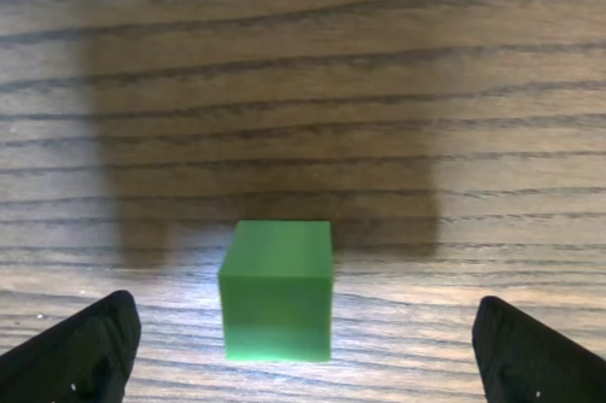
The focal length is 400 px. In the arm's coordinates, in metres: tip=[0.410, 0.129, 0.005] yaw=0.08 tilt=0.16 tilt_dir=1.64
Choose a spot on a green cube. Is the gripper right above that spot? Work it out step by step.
Green cube: pixel (277, 290)
Spot straight below the gripper: (304, 316)
Error right in the picture ≈ -0.006 m
Error up in the picture ≈ 0.011 m
Picture right, in the arm's axes = (cos(yaw), sin(yaw)) = (cos(0.08), sin(0.08)) = (0.997, 0.080)
Picture up, in the arm's axes = (-sin(yaw), cos(yaw)) = (-0.080, 0.997)
Move = error right · picture right + error up · picture up = -0.006 · (0.997, 0.080) + 0.011 · (-0.080, 0.997) = (-0.007, 0.010) m
Target = tip + move = (0.410, 0.129) + (-0.007, 0.010) = (0.403, 0.139) m
Length of the move = √((-0.007)² + 0.010²) = 0.012 m
Lined up (within 0.02 m)? 0.012 < 0.02, so yes
